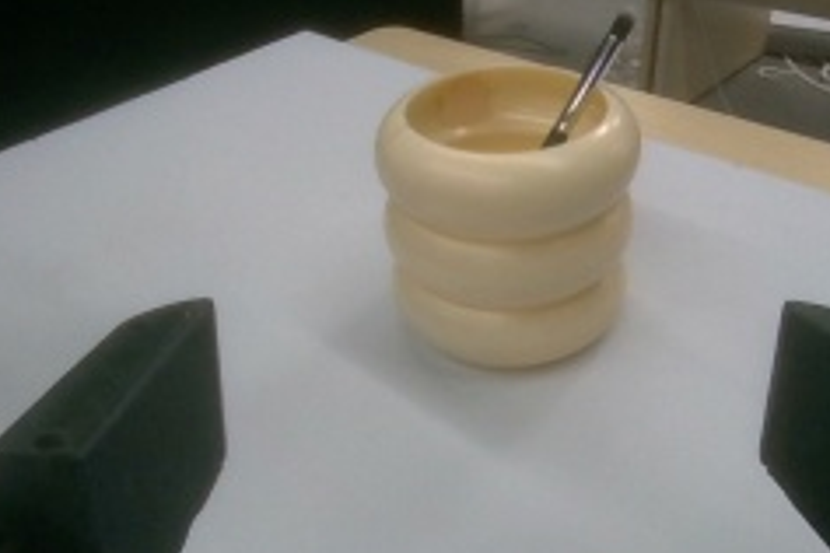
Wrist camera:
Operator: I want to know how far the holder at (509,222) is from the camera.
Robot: roughly 27 cm
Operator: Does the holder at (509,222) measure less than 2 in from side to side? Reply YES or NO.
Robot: NO
